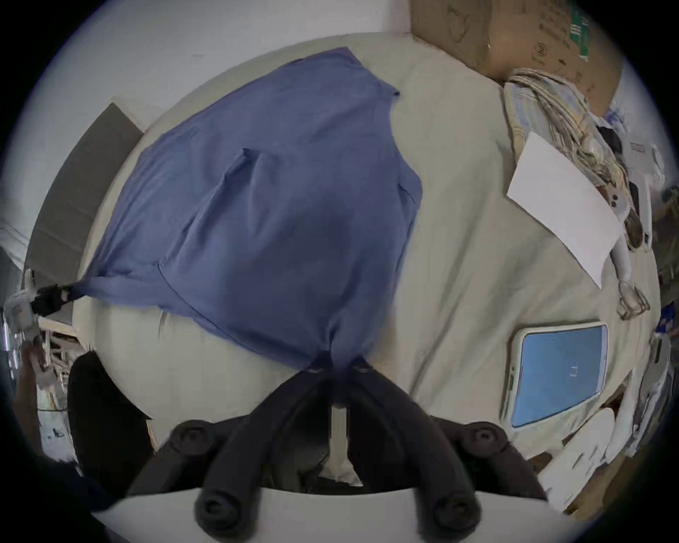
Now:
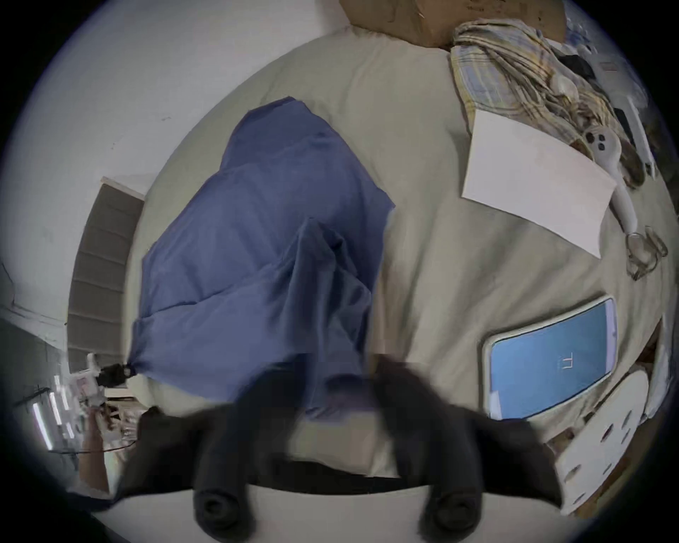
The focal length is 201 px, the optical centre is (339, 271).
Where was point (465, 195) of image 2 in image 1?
[508, 194]
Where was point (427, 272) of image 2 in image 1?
[473, 249]
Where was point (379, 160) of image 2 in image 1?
[433, 139]
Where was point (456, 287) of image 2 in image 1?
[497, 271]
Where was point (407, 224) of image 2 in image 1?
[457, 199]
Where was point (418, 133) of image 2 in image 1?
[471, 133]
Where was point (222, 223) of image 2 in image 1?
[236, 146]
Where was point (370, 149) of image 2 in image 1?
[425, 128]
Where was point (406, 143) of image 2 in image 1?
[459, 135]
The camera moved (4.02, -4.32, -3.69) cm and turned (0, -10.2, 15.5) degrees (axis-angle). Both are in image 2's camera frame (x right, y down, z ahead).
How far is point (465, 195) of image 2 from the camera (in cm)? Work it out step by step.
Match in image 1: (508, 194)
Lens distortion: too large to triangulate
Depth ≈ 13.5 cm
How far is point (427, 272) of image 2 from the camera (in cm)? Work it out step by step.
Match in image 1: (473, 249)
Lens distortion: too large to triangulate
Depth ≈ 13.8 cm
